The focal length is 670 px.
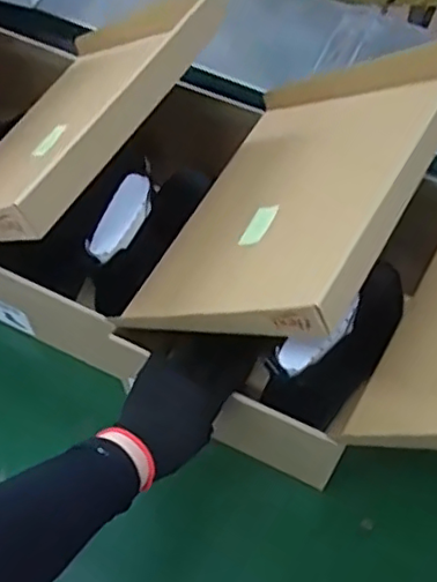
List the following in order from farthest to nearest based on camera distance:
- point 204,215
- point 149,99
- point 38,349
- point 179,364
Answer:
point 38,349 > point 204,215 > point 149,99 > point 179,364

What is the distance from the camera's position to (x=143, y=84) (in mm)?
646

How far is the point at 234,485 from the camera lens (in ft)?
2.31

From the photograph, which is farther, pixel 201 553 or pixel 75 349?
pixel 75 349

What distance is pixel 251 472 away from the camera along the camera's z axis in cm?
71.0

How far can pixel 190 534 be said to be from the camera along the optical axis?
2.250 ft

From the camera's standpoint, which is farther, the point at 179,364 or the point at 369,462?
the point at 369,462

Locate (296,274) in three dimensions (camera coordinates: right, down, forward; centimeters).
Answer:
(7.3, -1.2, 64.2)

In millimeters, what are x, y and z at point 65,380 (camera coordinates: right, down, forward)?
(-205, 122, 884)

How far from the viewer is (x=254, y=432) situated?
71.0 centimetres

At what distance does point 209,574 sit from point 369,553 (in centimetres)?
17.3

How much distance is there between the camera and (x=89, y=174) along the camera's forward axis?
62.1 cm

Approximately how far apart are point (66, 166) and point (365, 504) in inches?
17.67

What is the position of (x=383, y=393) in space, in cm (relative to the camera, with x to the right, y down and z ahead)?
(14.9, 9.4, 60.1)

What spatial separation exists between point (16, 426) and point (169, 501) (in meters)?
0.27

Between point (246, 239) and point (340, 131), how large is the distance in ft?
0.53

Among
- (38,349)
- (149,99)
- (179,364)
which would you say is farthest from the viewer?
(38,349)

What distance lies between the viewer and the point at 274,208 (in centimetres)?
68.8

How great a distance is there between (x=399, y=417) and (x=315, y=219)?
0.21 metres

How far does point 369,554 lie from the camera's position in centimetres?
67.4

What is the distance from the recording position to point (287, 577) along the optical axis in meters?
0.68

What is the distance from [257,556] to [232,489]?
7.8cm

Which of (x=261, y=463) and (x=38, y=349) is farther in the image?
(x=38, y=349)
